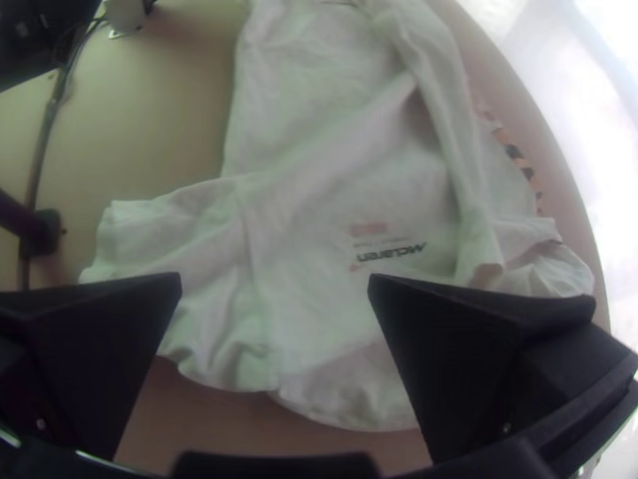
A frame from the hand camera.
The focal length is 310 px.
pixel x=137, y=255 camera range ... 19.8 centimeters
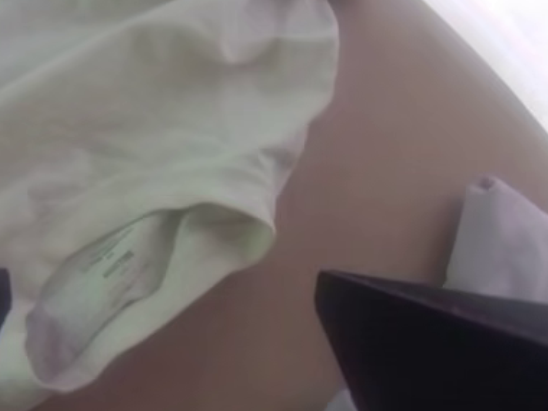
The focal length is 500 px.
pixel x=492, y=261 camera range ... 33.0 centimeters
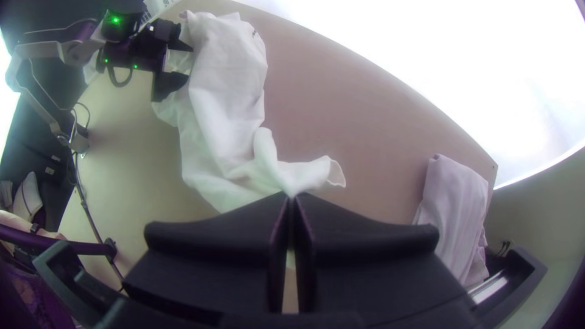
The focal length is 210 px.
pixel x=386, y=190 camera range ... 33.3 centimeters
